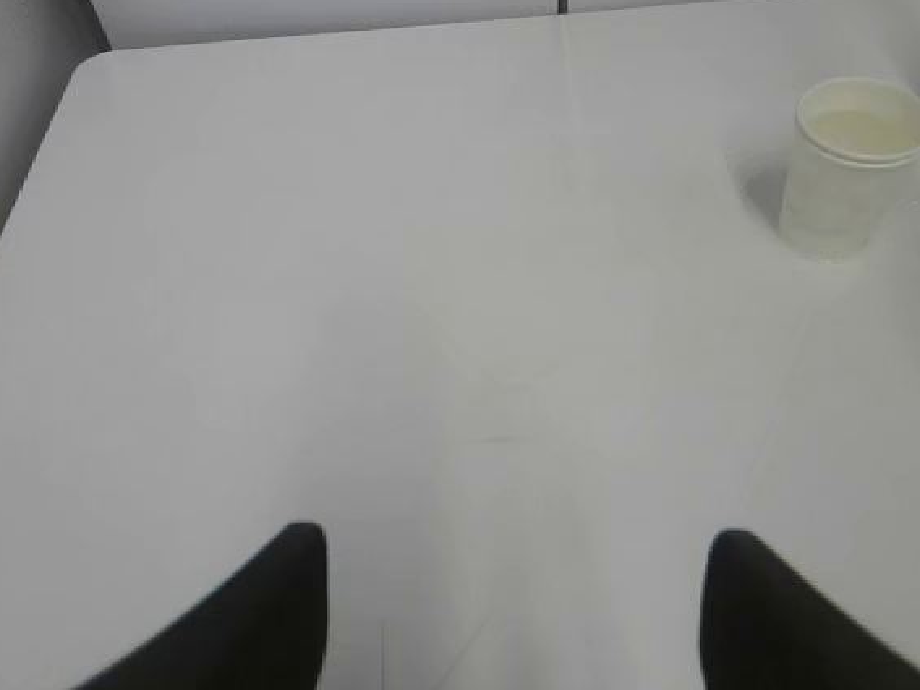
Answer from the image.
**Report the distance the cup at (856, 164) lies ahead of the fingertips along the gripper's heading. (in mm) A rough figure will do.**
324 mm

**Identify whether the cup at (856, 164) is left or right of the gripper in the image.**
right

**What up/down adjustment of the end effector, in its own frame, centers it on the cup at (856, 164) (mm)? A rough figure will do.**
15 mm up

